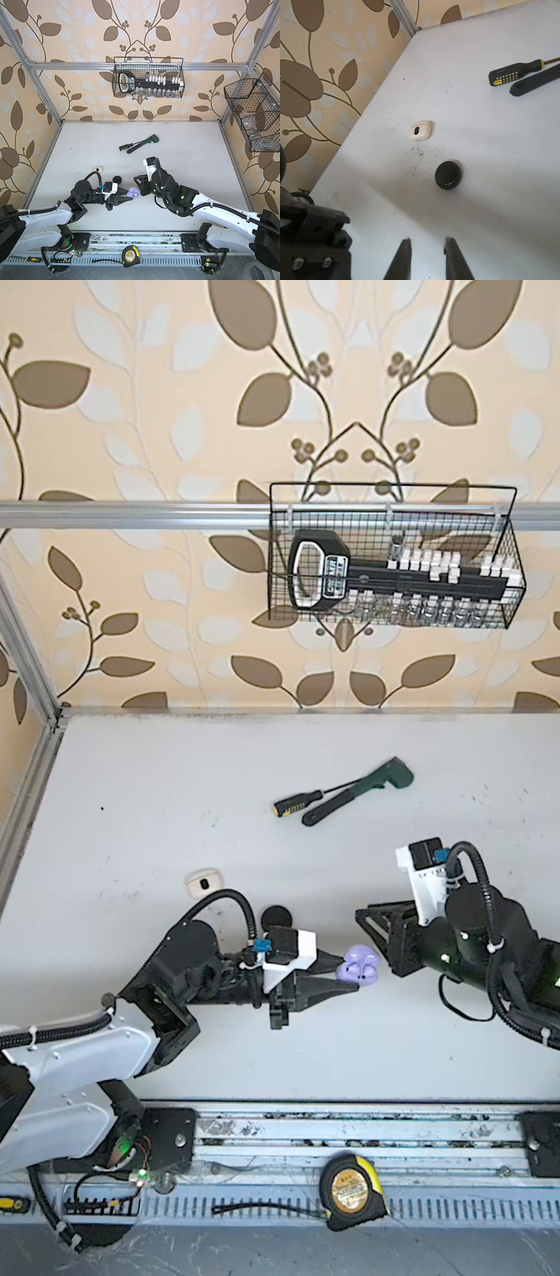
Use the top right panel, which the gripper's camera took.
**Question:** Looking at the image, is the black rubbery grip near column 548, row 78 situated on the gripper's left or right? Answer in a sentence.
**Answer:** Measured against the claw, the black rubbery grip near column 548, row 78 lies right.

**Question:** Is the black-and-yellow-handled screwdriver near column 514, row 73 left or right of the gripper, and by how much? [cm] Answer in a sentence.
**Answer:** In the left-right direction, the black-and-yellow-handled screwdriver near column 514, row 73 is displaced from the claw by 16.7 cm right.

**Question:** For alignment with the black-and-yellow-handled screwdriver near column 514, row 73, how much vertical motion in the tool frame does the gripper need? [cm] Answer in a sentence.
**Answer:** The TCP, moving up or down in the tool frame to center on the black-and-yellow-handled screwdriver near column 514, row 73, needs to go 6.0 cm up.

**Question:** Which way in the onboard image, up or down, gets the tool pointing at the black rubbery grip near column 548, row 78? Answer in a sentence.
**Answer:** Going by the hand-eye camera, the hand must shift toward the black rubbery grip near column 548, row 78 up.

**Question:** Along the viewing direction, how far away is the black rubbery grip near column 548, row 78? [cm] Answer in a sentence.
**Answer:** The range from the camera to the black rubbery grip near column 548, row 78 is 29.7 cm.

